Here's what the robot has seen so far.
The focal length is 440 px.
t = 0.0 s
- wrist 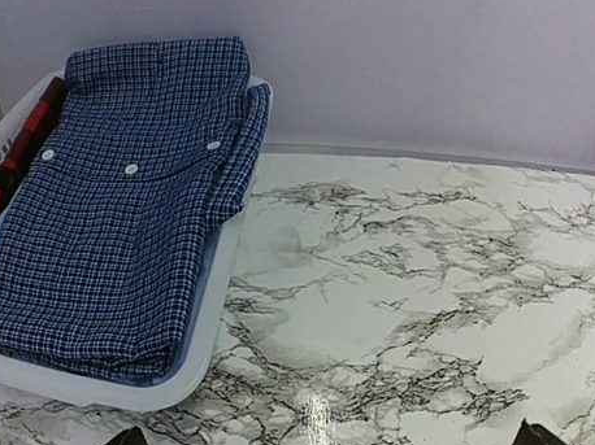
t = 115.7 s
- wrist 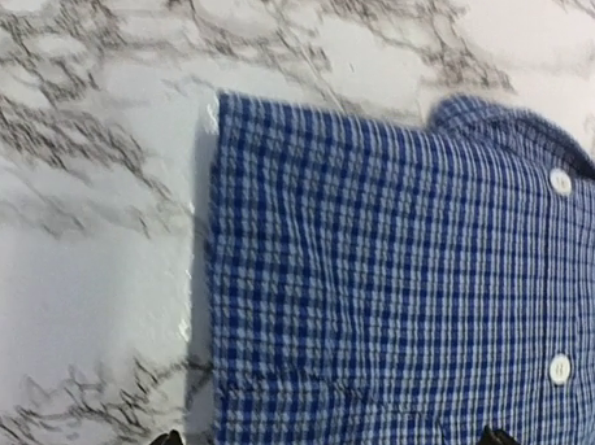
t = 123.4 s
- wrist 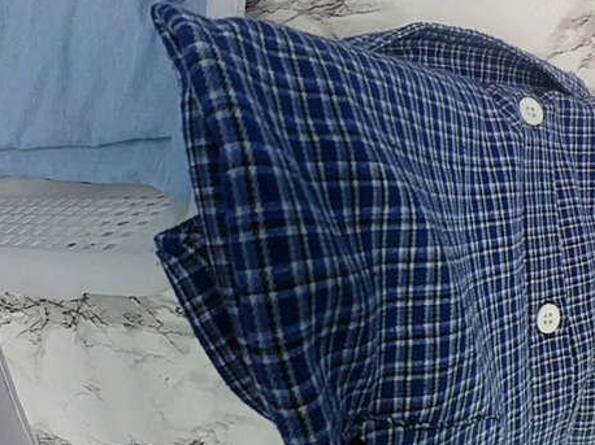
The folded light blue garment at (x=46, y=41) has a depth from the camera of 20.7 centimeters.
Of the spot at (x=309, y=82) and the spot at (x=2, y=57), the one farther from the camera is the spot at (x=2, y=57).
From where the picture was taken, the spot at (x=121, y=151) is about 21.8 centimeters away.
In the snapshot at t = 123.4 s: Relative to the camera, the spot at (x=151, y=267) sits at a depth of 14.9 centimeters.
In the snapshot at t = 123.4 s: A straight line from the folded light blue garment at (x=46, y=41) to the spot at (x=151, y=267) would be 16.0 centimeters long.
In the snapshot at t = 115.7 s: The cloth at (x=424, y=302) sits 15.6 centimeters from the camera.
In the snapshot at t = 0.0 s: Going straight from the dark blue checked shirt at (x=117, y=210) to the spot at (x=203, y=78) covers 16.0 centimeters.
